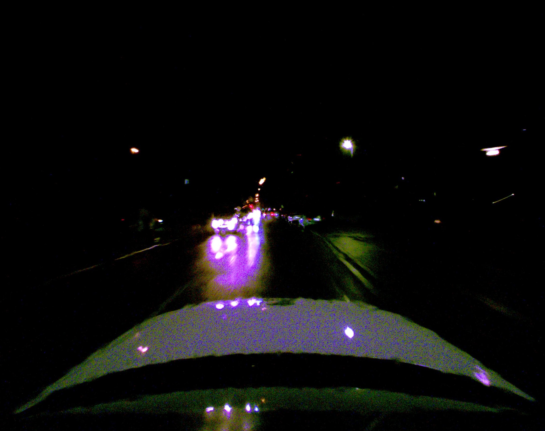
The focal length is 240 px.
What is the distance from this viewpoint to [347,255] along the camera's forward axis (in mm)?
7802

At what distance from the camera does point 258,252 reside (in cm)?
882

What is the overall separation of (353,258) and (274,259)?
2.39 metres

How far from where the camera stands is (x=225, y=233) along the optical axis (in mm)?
17382

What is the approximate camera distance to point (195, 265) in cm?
693

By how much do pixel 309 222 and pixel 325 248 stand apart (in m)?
11.9

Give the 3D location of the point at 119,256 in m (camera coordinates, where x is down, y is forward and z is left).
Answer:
(1.47, 8.66, 5.53)

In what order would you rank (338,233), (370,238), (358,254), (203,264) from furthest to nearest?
(338,233) > (370,238) > (358,254) > (203,264)

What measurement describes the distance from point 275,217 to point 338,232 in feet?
157

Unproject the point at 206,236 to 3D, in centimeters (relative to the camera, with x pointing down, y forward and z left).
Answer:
(130, 1540, 422)

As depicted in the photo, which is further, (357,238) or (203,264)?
(357,238)

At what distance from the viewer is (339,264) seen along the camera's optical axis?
22.3ft

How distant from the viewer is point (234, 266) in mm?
6856

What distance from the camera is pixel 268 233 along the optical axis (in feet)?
53.7

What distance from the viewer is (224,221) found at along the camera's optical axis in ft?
57.5

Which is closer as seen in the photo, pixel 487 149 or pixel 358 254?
pixel 358 254

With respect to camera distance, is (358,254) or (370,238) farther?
(370,238)

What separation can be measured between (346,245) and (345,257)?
2.81 metres

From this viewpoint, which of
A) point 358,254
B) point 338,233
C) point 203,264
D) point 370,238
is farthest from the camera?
point 338,233

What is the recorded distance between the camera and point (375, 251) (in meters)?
8.51

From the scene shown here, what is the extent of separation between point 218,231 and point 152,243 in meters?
6.03

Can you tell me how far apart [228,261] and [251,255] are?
1.08 metres

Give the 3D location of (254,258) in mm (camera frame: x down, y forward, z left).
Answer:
(1391, 7848, 580)
